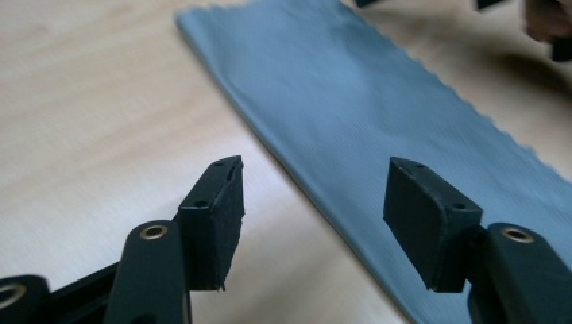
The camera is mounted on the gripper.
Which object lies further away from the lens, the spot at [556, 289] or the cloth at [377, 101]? cloth at [377, 101]
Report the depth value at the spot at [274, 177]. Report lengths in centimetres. 13.7
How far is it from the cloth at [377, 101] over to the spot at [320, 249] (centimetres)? 9.3
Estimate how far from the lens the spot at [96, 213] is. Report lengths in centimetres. 11.9
